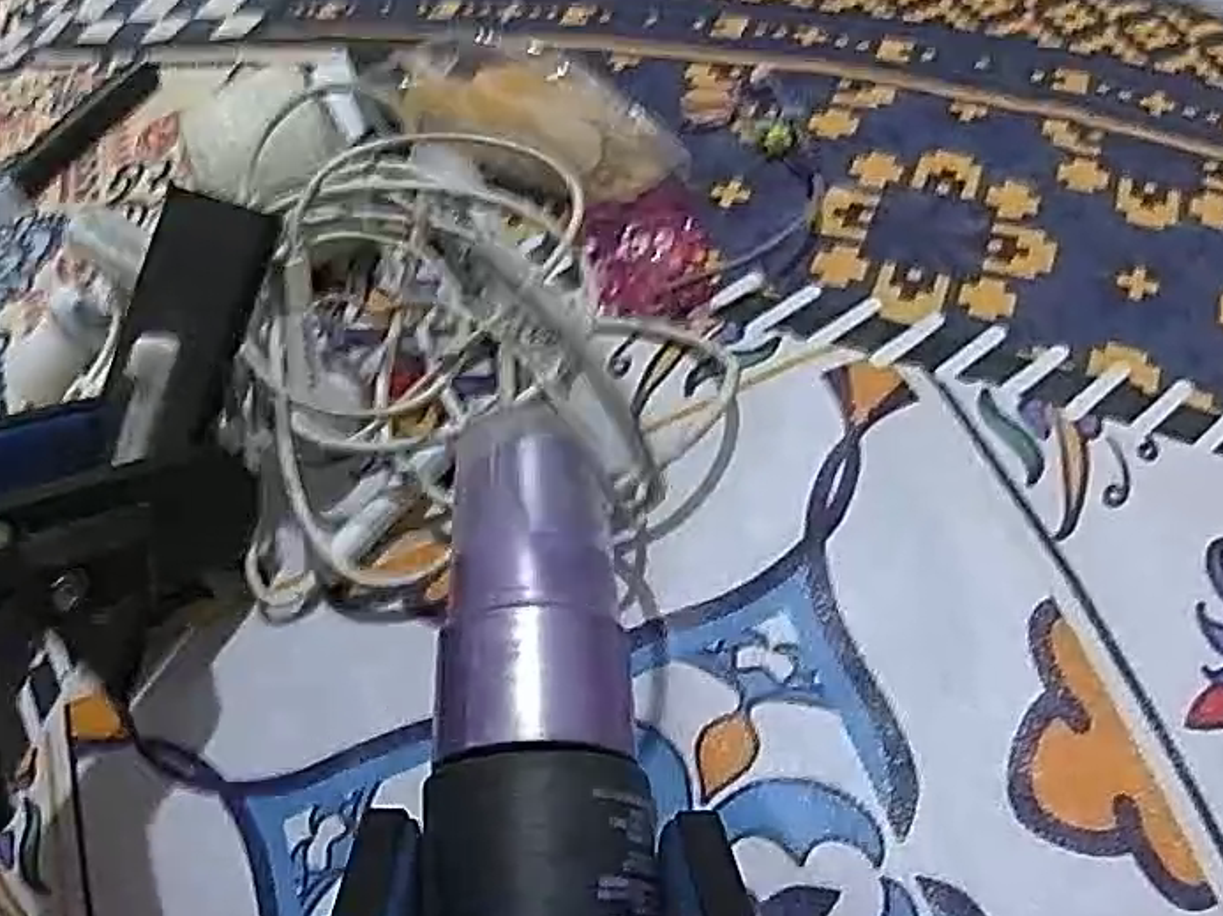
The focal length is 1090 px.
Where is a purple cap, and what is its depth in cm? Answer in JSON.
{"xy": [533, 650], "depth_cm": 11.8}
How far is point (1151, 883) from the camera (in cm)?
10.9
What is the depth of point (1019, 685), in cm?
12.6
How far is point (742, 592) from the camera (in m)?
0.143
